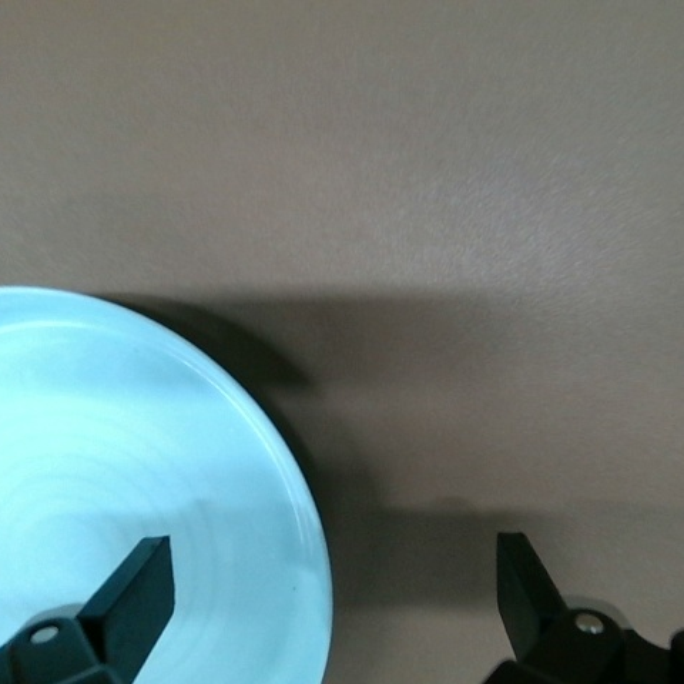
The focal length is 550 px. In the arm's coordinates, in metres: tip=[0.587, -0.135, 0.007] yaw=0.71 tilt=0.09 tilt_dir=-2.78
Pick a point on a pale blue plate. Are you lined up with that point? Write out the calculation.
Pale blue plate: pixel (77, 433)
Going straight down, the gripper lands at: (342, 521)
Gap right in the image ≈ -0.086 m
Gap up in the image ≈ 0.030 m
Image right, in the arm's axes = (cos(yaw), sin(yaw)) = (cos(0.71), sin(0.71)) = (0.758, 0.652)
Image up, in the arm's axes = (-sin(yaw), cos(yaw)) = (-0.652, 0.758)
Move = gap right · image right + gap up · image up = -0.086 · (0.758, 0.652) + 0.030 · (-0.652, 0.758) = (-0.085, -0.033) m
Target = tip + move = (0.587, -0.135) + (-0.085, -0.033) = (0.502, -0.168) m
Distance to move = √((-0.085)² + (-0.033)²) = 0.091 m
Lined up (within 0.02 m)? 0.091 ≥ 0.02, so no
